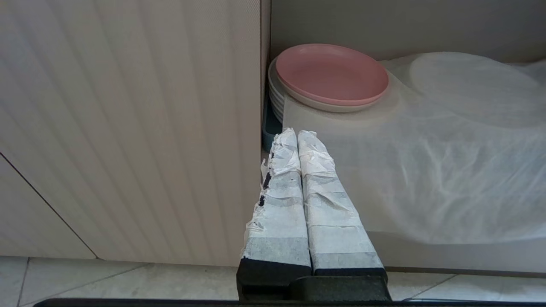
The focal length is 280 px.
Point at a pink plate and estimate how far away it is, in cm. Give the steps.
Location: (326, 71)
Edges: (276, 63), (387, 85)
Size in the image = √((387 − 276)² + (85 − 63)²) = 113 px
True size ≈ 18.7 cm
Depth = focal length × true size ÷ size in the image = 280 × 18.7 ÷ 113 = 46.3 cm
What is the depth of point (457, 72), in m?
0.539
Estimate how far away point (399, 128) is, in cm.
42.9
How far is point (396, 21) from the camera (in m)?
0.600
